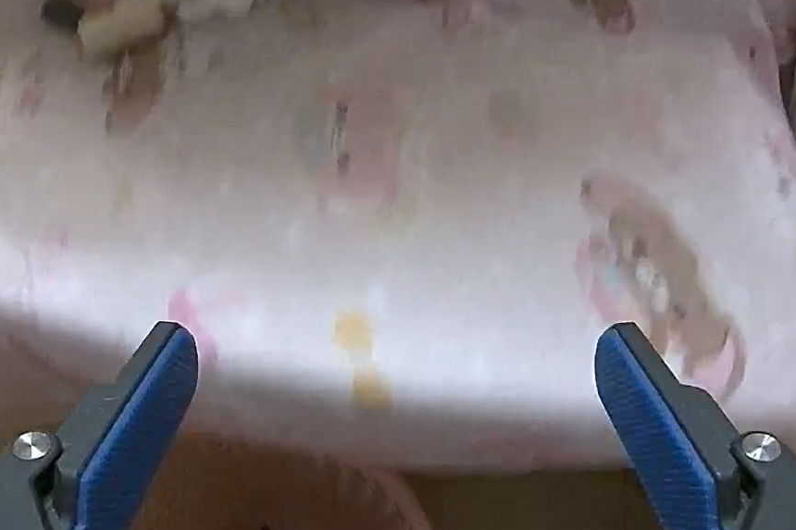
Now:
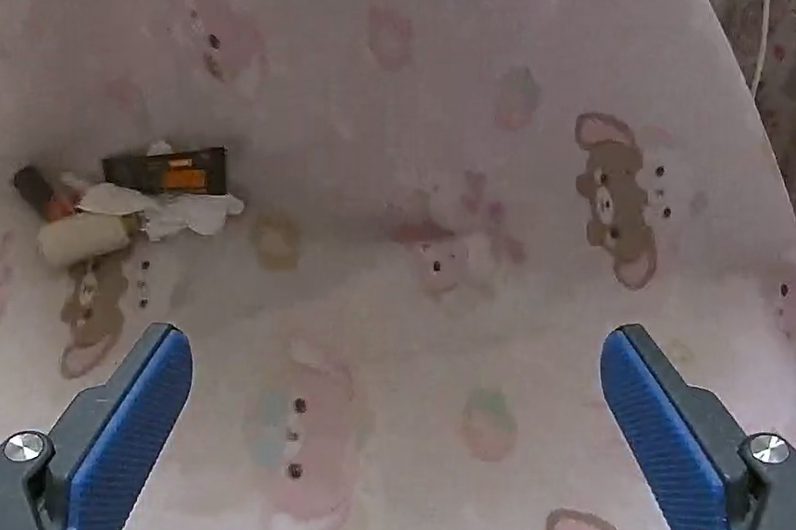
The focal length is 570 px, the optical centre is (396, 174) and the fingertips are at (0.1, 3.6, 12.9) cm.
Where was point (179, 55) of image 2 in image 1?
out of view
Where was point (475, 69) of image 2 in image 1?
out of view
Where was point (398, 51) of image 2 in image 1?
out of view
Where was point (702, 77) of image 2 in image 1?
out of view
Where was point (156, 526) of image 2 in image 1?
[210, 229]
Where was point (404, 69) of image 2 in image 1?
out of view
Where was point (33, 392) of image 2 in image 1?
[78, 153]
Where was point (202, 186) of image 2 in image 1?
out of view
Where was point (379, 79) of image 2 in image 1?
out of view
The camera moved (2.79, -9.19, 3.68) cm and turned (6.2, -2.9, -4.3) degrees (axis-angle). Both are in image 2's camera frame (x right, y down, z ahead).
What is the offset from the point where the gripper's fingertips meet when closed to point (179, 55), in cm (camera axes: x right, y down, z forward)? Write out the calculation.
In image 1: out of view, so can't triangulate
Depth ≈ 24.6 cm
Right of the camera ≈ -10.1 cm
Down from the camera ≈ -5.5 cm
From the fingertips = (right, down, depth) − fingertips = (-10.1, -5.5, 24.6) − (0.1, 3.6, 12.9) = (-10.2, -9.1, 11.7) cm
Is that point where the fingertips would close? no
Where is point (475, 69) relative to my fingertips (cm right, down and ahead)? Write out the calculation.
In image 1: out of view, so can't triangulate
Depth ≈ 23.2 cm
Right of the camera = (x − centre x) × depth / focal length = (475 − 396) × 23.2 / 570 = 3.2 cm
Down from the camera = (y − centre y) × depth / focal length = (69 − 174) × 23.2 / 570 = -4.3 cm
From the fingertips = (right, down, depth) − fingertips = (3.2, -4.3, 23.2) − (0.1, 3.6, 12.9) = (3.1, -7.9, 10.3) cm
Is that point where the fingertips would close? no
